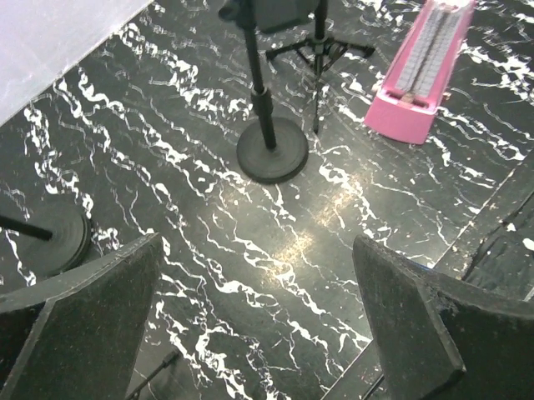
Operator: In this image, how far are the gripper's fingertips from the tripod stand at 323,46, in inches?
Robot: I'd put it at 15.8 in.
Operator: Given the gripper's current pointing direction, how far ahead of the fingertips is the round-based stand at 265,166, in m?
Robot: Something like 0.270 m.
